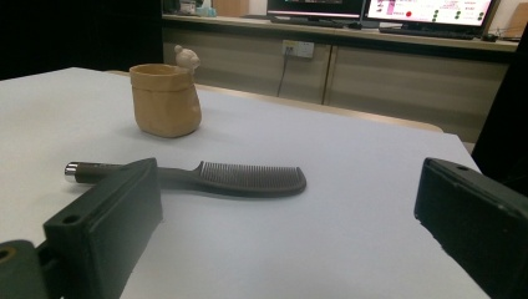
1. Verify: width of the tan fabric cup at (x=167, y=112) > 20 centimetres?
No.
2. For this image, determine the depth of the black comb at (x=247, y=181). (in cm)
The black comb at (x=247, y=181) sits about 26.2 centimetres away.
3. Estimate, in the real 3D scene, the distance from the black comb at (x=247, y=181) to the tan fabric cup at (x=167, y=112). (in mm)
~138 millimetres
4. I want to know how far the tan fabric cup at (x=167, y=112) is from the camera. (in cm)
That's 32.3 centimetres.
